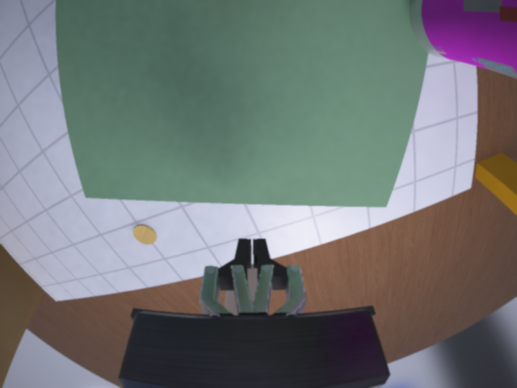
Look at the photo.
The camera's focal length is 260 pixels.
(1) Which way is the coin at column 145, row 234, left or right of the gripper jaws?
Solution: left
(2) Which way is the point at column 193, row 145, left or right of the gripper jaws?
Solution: left
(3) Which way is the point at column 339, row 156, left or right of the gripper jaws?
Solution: right
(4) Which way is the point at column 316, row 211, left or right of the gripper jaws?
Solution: right
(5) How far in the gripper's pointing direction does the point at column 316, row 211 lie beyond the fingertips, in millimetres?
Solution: 46 mm
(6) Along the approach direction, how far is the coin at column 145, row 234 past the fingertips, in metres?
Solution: 0.042 m
